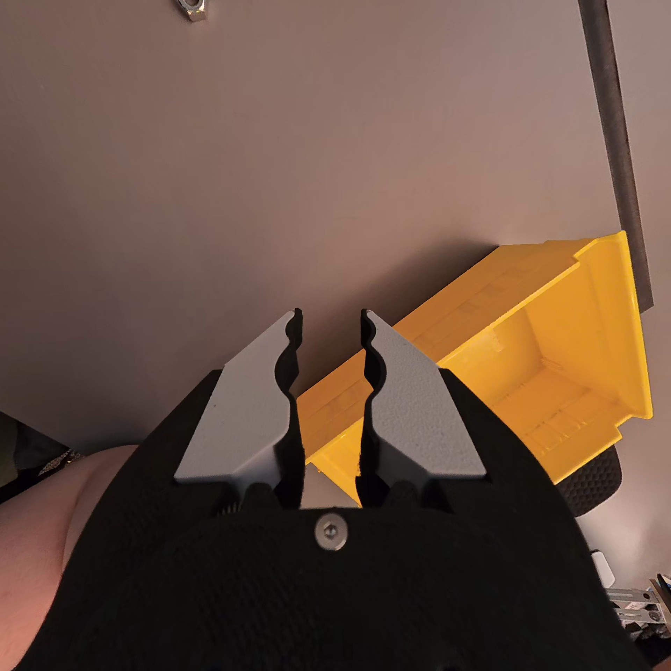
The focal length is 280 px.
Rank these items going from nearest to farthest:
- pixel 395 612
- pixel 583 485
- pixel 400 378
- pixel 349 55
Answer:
1. pixel 395 612
2. pixel 400 378
3. pixel 349 55
4. pixel 583 485

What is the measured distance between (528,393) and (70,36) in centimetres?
50.9

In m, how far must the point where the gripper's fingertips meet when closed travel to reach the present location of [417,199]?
0.165

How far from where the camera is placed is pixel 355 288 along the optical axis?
26.9 centimetres

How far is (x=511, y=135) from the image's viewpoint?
250 mm

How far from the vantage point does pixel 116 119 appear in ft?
0.617

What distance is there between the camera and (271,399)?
0.081m

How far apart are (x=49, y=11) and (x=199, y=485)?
28.2 centimetres

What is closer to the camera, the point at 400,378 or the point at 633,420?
the point at 400,378

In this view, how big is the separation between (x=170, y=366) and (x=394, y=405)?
0.244 m

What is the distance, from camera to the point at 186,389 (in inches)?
10.52

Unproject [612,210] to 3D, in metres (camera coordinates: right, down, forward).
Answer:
(0.298, -0.134, 0.303)

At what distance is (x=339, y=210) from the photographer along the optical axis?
0.241m

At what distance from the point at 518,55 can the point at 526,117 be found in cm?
4.5

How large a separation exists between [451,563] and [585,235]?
39.1 centimetres

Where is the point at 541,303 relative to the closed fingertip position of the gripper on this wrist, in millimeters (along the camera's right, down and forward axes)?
(216, -19, 141)

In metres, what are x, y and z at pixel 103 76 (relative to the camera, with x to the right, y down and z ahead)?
(-0.148, -0.165, 0.180)

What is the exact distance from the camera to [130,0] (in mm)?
170

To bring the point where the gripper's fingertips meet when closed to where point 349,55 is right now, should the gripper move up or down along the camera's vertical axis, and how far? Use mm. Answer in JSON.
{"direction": "up", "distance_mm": 188}

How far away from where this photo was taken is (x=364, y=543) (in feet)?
0.159

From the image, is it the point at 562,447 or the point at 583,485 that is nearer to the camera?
the point at 562,447

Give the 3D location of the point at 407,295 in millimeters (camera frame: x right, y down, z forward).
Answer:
(73, -41, 284)

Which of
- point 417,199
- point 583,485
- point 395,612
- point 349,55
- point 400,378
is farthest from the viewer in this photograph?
point 583,485

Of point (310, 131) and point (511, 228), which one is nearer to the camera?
point (310, 131)

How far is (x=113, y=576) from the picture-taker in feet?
0.156

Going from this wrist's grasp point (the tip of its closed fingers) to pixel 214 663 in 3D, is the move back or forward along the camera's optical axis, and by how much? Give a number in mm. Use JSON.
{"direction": "back", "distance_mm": 115}

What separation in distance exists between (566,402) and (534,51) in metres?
0.337
